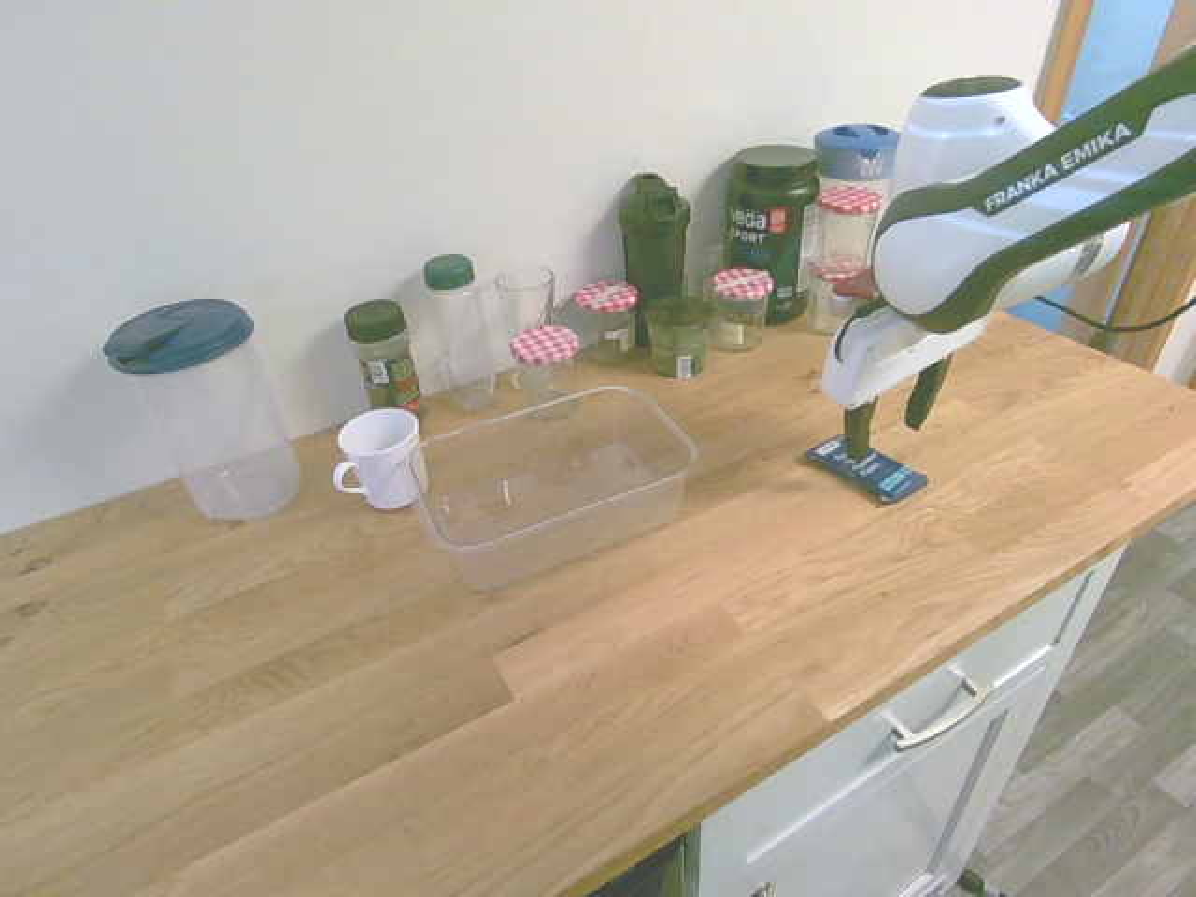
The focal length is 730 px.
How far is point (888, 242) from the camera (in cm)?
49.2
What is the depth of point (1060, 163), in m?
0.390
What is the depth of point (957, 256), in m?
0.454
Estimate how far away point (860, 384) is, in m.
0.639
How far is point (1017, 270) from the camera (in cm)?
43.5
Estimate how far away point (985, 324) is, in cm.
70.9
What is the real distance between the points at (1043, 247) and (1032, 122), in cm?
15.1
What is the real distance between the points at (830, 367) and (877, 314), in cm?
5.7
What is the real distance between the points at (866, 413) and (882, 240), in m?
0.226
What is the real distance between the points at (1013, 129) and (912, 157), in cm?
6.9
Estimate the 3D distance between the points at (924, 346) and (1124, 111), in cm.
31.9
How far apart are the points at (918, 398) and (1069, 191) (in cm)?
38.2
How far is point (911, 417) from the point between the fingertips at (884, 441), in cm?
4.2
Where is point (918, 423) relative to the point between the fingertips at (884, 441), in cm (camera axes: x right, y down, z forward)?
3.7, -2.0, 0.4
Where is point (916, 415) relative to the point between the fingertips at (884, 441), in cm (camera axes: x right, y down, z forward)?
3.4, -2.7, 0.2
